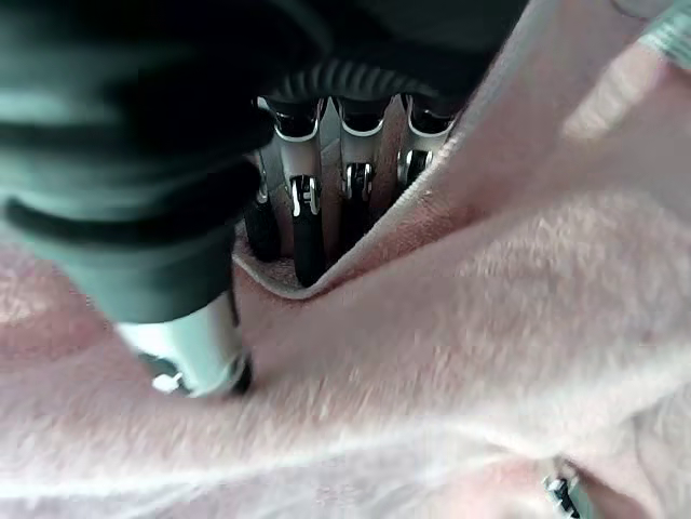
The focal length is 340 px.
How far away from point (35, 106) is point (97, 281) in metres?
0.03

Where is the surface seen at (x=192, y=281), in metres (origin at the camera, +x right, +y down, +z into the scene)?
(-0.025, 0.001, 0.063)

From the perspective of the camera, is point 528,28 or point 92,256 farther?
point 528,28

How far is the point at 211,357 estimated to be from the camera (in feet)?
0.27

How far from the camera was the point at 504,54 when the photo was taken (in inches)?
5.40

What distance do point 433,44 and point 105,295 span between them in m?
0.08

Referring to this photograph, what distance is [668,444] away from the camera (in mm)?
104

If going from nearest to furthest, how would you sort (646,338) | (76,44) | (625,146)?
(76,44)
(646,338)
(625,146)

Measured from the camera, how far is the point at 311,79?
7.2 cm

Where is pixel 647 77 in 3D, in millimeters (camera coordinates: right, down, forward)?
(132, -82, 139)

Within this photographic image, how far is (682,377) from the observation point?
3.26 inches

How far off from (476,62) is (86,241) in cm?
8.2

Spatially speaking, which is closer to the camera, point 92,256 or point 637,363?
point 92,256

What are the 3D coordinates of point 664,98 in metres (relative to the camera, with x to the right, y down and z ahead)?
(0.127, -0.067, 0.127)

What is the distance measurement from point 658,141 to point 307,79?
0.12m

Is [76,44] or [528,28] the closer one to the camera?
[76,44]

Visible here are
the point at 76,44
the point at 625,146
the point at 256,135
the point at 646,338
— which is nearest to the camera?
the point at 76,44

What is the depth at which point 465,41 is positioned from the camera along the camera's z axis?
69 millimetres

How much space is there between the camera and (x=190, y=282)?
0.06 metres

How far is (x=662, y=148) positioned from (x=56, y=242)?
0.17 meters

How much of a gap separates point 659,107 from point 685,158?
3.9cm

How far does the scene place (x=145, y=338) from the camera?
0.07 meters

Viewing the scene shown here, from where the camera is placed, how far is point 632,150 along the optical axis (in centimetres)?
12.0
